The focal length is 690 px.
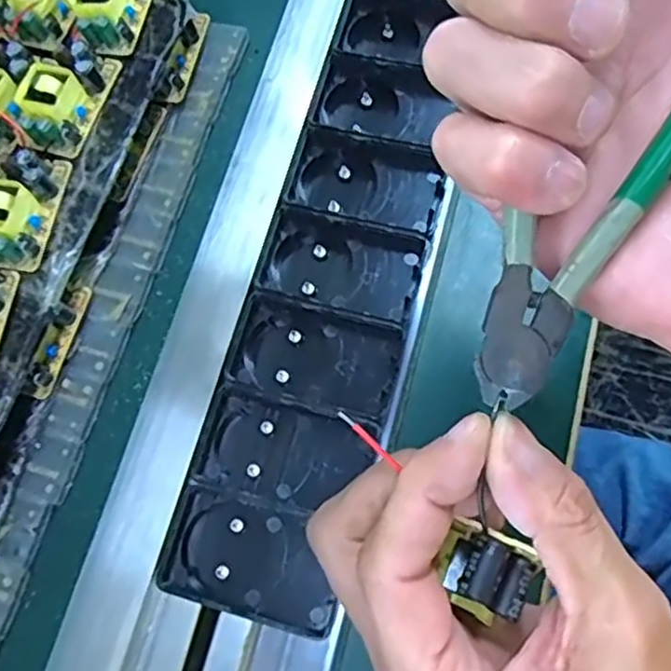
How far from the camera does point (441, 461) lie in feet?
0.602

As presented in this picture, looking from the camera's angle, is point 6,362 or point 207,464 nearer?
point 207,464

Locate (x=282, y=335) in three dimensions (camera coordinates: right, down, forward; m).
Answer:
(-0.024, 0.000, 0.315)

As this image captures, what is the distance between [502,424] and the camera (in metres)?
0.187

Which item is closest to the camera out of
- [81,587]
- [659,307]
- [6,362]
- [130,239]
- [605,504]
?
[659,307]

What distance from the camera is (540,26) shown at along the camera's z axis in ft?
0.521

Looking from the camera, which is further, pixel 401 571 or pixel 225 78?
pixel 225 78

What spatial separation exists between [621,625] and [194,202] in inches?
12.27

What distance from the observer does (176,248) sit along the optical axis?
398 mm

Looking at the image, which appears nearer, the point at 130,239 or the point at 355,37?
the point at 355,37

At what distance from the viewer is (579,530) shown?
0.599 feet

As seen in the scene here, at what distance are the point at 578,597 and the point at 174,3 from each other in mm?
370

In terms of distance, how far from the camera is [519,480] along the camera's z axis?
18.4 centimetres

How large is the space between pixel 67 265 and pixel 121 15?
14.5 cm

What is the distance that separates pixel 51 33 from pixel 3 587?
30.0cm

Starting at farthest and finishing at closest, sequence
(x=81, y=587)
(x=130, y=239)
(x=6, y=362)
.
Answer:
1. (x=130, y=239)
2. (x=6, y=362)
3. (x=81, y=587)

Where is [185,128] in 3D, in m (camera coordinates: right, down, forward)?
(-0.089, -0.124, 0.409)

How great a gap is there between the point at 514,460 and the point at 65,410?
26.5cm

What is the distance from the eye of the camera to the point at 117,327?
0.381 meters

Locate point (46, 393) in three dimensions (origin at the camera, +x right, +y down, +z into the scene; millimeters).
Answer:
(-151, 30, 362)

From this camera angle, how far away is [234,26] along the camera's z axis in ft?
1.405

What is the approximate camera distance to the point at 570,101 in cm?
16.3

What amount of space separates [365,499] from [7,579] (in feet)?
0.773
